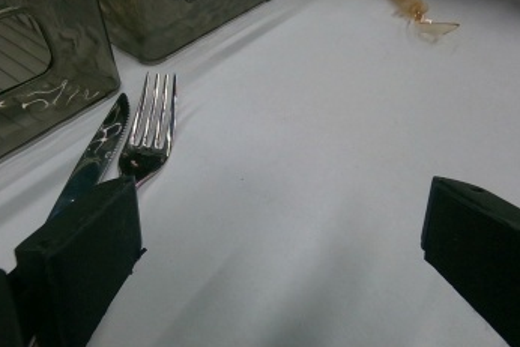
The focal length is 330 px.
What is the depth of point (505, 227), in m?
0.067
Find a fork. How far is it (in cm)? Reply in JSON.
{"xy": [152, 125], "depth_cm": 18.2}
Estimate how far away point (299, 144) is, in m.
0.182
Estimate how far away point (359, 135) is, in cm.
19.0
